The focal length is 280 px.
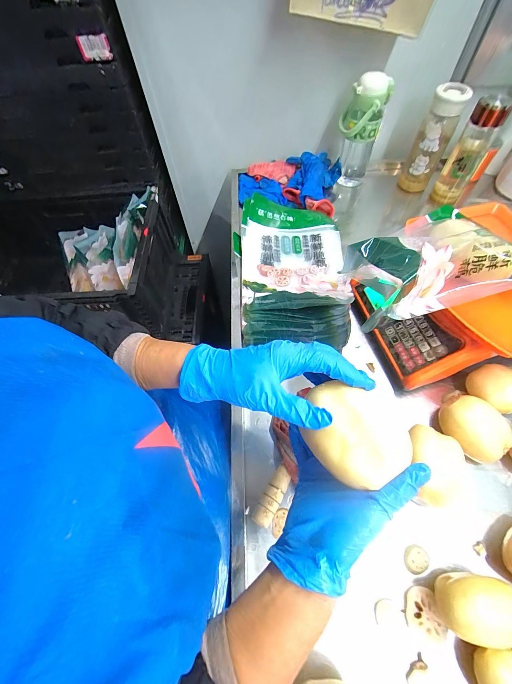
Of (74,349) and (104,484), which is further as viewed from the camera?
(74,349)

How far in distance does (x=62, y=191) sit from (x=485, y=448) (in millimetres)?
1133

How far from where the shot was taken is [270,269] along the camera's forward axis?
0.58 metres

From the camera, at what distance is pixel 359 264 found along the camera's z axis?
36.5cm

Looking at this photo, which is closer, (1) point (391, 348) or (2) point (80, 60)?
(1) point (391, 348)

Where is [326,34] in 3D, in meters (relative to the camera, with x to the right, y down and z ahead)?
(0.141, -0.608, 0.549)

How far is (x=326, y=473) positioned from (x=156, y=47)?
3.095ft

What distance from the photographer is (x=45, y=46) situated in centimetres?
57.7

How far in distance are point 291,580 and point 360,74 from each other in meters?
0.87

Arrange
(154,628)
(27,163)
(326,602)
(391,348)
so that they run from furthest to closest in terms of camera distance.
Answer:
(27,163), (391,348), (326,602), (154,628)

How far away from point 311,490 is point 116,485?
16.8cm

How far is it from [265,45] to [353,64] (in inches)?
7.68

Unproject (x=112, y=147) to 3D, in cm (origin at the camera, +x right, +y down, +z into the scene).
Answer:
(-37.9, -51.6, 73.5)

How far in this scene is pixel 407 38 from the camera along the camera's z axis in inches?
21.28

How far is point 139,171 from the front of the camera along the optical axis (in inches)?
30.82

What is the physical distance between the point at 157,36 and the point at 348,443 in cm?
92.1

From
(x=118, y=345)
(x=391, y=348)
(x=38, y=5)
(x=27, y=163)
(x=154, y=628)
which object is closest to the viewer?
(x=154, y=628)

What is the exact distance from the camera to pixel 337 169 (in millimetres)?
735

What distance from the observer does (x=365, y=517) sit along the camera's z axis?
0.690 ft

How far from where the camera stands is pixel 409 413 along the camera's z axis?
45.7 centimetres

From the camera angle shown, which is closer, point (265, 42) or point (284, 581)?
point (284, 581)

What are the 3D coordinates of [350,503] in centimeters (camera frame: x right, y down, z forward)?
(7.5, 12.9, 22.2)

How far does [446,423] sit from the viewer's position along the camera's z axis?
0.41 meters
